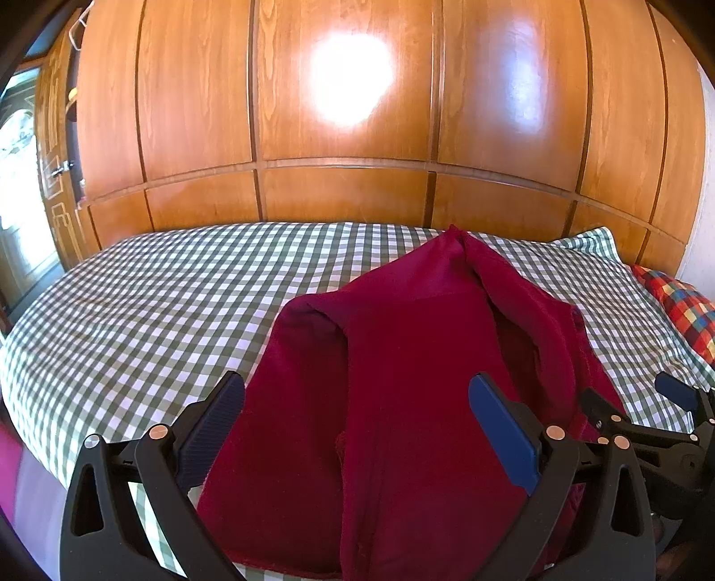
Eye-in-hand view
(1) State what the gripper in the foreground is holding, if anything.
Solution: Nothing visible
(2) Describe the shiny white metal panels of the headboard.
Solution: The panels are brown wood, not white metal
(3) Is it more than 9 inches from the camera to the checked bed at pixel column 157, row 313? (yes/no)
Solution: yes
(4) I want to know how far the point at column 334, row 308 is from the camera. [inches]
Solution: 10.8 inches
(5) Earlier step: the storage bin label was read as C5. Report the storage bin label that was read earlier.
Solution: C5
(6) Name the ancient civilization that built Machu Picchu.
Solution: The Inca
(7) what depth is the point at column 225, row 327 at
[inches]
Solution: 12.0 inches
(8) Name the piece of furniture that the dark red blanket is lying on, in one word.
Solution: Bed
